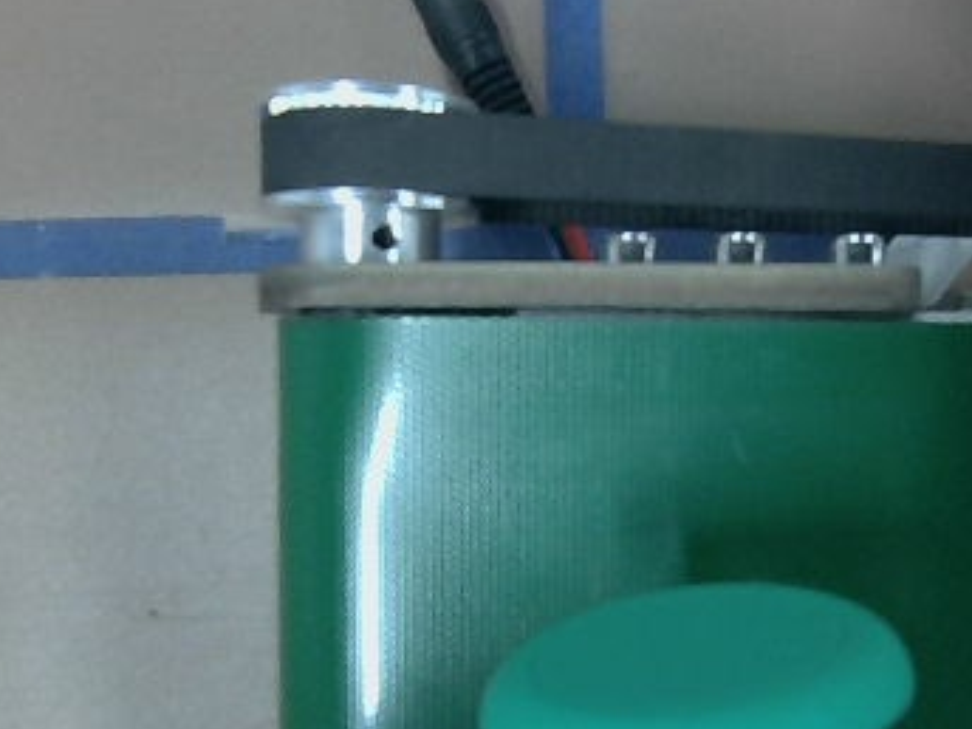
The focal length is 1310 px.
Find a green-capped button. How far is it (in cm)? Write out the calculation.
Pixel: (699, 699)
Edge pixels: (480, 714), (912, 691)
Size in the image = √((912 - 480)² + (714 - 691)²) = 433 px
Actual size ≈ 4.3 cm
Depth = focal length · actual size / size in the image = 1310 · 4.3 / 433 = 13.0 cm
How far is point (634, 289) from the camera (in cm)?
15.7
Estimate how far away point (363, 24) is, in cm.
22.5
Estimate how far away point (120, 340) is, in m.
0.230
